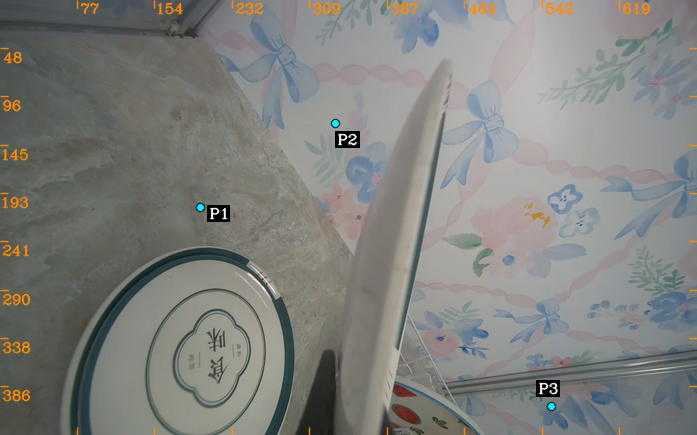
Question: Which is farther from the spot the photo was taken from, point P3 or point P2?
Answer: point P3

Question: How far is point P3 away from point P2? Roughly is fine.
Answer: about 99 cm

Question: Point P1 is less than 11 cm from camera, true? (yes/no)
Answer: no

